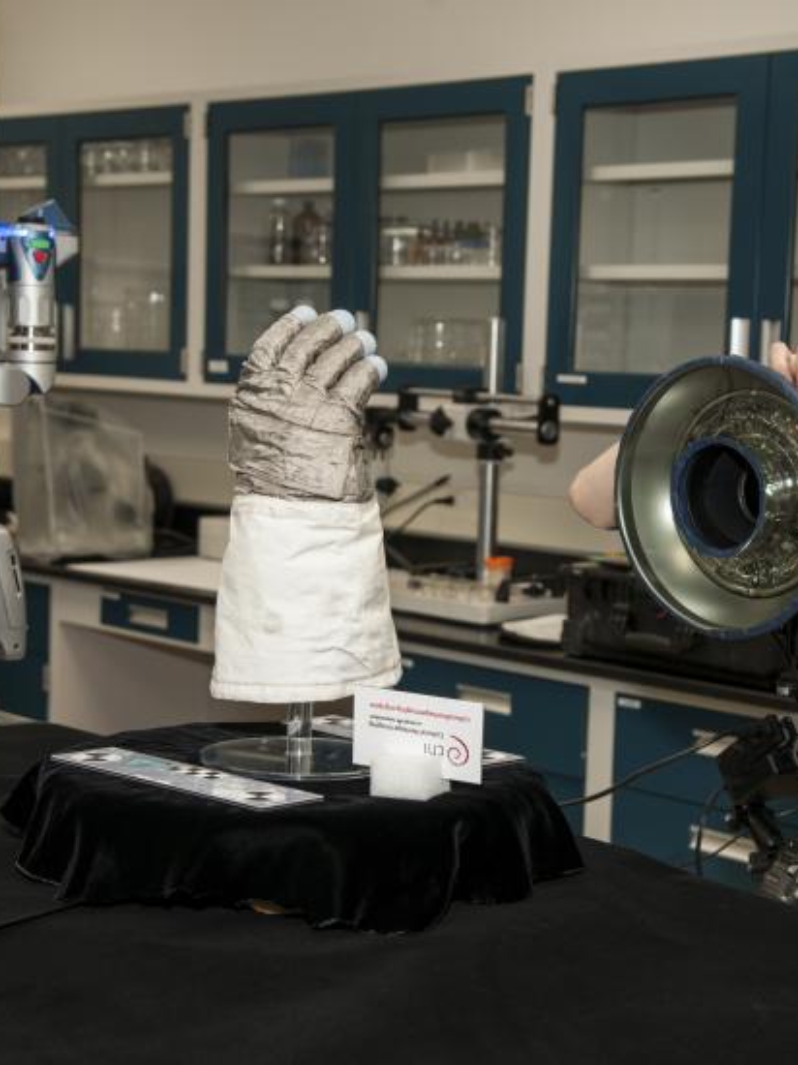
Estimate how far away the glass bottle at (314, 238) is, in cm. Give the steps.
Edge pixels: (317, 211), (313, 264)
Actual span: about 13.7 cm
Apparent span = sqrt((317 - 313)^2 + (264 - 211)^2) = 53 px
Focal length: about 1480 px
Depth = focal length * actual span / apparent span = 1480 * 13.7 / 53 = 382.6 cm
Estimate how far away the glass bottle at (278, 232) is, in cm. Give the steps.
Edge pixels: (279, 199), (278, 265)
Actual span: about 17.2 cm
Apparent span = sqrt((279 - 278)^2 + (265 - 199)^2) = 66 px
Depth = focal length * actual span / apparent span = 1480 * 17.2 / 66 = 385.7 cm
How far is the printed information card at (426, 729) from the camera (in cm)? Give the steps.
Edge pixels: (353, 726), (483, 745)
Actual span: about 11.9 cm
Apparent span = sqrt((483 - 353)^2 + (745 - 726)^2) = 131 px
Depth = focal length * actual span / apparent span = 1480 * 11.9 / 131 = 134.4 cm
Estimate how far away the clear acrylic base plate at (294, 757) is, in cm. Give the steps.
Edge pixels: (200, 757), (352, 757)
Actual span: about 14.5 cm
Apparent span = 352 - 200 = 152 px
Depth = focal length * actual span / apparent span = 1480 * 14.5 / 152 = 141.2 cm
